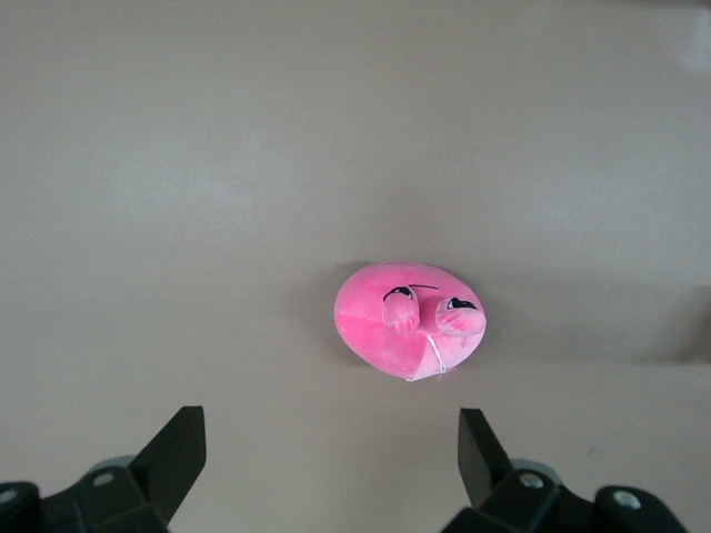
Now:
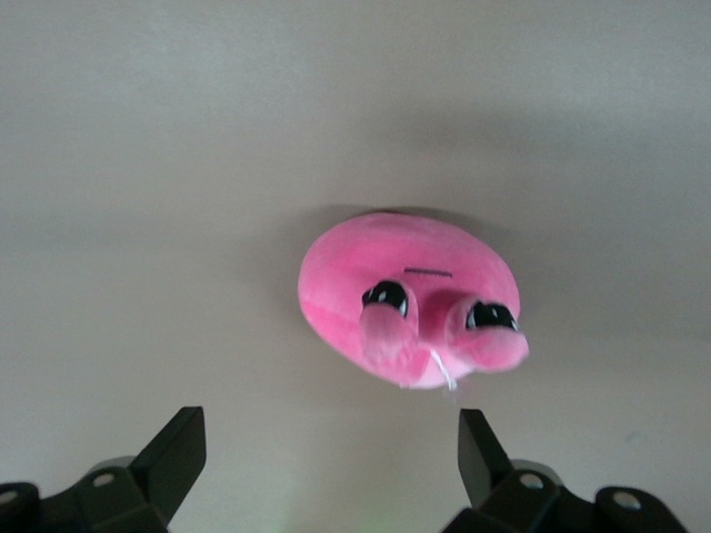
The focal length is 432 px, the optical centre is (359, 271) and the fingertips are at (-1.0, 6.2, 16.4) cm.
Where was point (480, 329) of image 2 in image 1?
[455, 308]
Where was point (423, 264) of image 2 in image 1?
[420, 282]
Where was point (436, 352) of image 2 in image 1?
[430, 337]
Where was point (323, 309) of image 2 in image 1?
[355, 317]
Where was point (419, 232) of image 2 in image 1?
[417, 267]
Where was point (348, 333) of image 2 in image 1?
[372, 330]
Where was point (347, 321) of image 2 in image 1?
[372, 321]
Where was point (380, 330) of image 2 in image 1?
[396, 304]
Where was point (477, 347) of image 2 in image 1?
[454, 317]
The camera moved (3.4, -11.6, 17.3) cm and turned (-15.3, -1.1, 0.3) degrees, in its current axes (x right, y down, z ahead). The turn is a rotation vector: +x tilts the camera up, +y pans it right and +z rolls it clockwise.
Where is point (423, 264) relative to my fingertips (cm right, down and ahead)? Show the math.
Match in image 1: (420, 282)
Lens distortion: small
With the camera's turn undone = (420, 282) rotated by (15.3, 1.1, -0.3) degrees = (430, 164)
Shift in y = 164 − 264 = -100 px
Pixels from centre = 164 − 271 = -107 px
Depth = (focal length × move down − pixels from centre × move ahead) ÷ shift = (432 × (-11.6) − (-107) × 17.3) ÷ (-100) = (-5011.2 − (-1851.1)) ÷ (-100) = -3160.1 ÷ (-100) = 31.6 cm
Right of the camera = (x − centre x) × depth ÷ focal length = (423 − 359) × 31.6 ÷ 432 = 4.7 cm
Down from the camera = (y − centre y) × depth ÷ focal length = (264 − 271) × 31.6 ÷ 432 = -0.5 cm
From the fingertips = (right, down, depth) − fingertips = (4.7, -0.5, 31.6) − (-1.0, 6.2, 16.4) = (5.7, -6.7, 15.2) cm
Between the fingers? no
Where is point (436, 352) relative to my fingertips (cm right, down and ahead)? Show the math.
Match in image 1: (430, 337)
Lens distortion: small
With the camera's turn undone = (430, 337) rotated by (15.3, 1.1, -0.3) degrees = (438, 221)
Shift in y = 221 − 352 = -131 px
Pixels from centre = 221 − 271 = -50 px
Depth = (focal length × move down − pixels from centre × move ahead) ÷ shift = (432 × (-11.6) − (-50) × 17.3) ÷ (-131) = (-5011.2 − (-865)) ÷ (-131) = -4146.2 ÷ (-131) = 31.7 cm
Right of the camera = (x − centre x) × depth ÷ focal length = (436 − 359) × 31.7 ÷ 432 = 5.7 cm
Down from the camera = (y − centre y) × depth ÷ focal length = (352 − 271) × 31.7 ÷ 432 = 5.9 cm
From the fingertips = (right, down, depth) − fingertips = (5.7, 5.9, 31.7) − (-1.0, 6.2, 16.4) = (6.7, -0.3, 15.3) cm
Between the fingers? no
